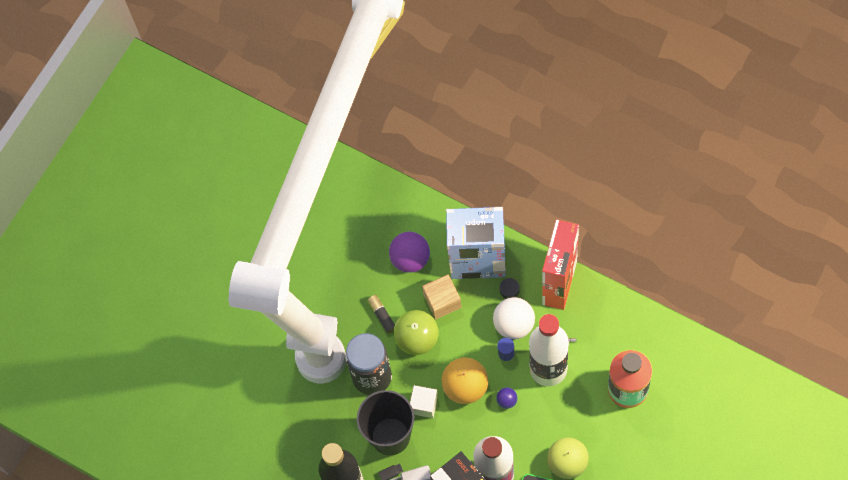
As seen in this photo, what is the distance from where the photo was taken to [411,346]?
312.6 cm

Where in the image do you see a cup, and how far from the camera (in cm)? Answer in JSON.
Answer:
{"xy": [386, 421], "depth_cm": 313.5}

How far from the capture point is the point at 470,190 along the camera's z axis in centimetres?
399.6

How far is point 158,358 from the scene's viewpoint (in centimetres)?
319.8

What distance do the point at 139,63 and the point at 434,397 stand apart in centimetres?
79.7

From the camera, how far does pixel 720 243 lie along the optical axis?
3.926m

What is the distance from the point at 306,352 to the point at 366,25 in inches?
21.47

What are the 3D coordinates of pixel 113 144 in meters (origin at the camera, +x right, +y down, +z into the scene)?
(-0.525, -0.161, 3.336)

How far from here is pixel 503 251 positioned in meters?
3.099

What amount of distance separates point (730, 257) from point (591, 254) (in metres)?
0.275

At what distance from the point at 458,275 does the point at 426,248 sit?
7.0 centimetres

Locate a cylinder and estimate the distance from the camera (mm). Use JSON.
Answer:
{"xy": [506, 349], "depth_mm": 3129}

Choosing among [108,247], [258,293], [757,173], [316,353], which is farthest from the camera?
[757,173]

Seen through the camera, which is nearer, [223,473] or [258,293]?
[258,293]

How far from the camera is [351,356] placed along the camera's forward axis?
9.956 feet

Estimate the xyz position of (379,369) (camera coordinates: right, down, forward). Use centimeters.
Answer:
(-6.9, 20.0, 304.5)

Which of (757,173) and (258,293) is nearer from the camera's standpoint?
(258,293)

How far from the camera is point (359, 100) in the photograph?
408.0 centimetres

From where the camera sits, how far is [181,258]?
325.7cm
